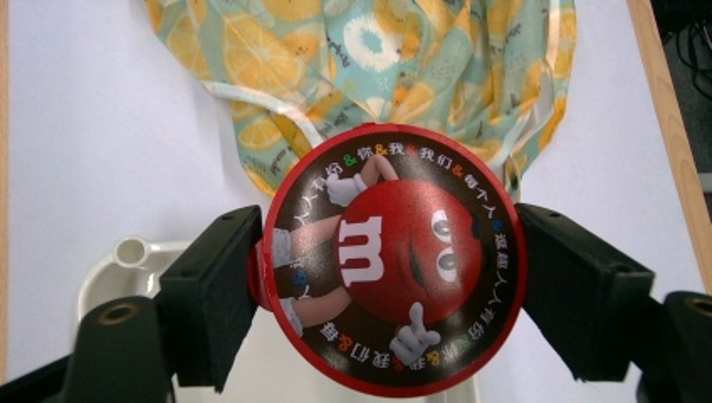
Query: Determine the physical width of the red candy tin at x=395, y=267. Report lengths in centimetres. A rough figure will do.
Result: The true width of the red candy tin at x=395, y=267 is 6 centimeters.
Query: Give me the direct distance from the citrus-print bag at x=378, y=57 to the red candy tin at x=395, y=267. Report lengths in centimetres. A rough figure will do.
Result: The citrus-print bag at x=378, y=57 and the red candy tin at x=395, y=267 are 23 centimeters apart.
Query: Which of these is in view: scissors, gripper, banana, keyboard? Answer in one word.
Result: Gripper
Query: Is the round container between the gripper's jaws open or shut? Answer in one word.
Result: Shut
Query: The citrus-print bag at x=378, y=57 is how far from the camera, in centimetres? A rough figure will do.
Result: Relative to the camera, the citrus-print bag at x=378, y=57 sits at a depth of 27 centimeters.
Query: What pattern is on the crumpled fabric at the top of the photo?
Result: Yellow citrus fruit slices
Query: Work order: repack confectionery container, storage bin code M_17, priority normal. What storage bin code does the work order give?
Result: M_17
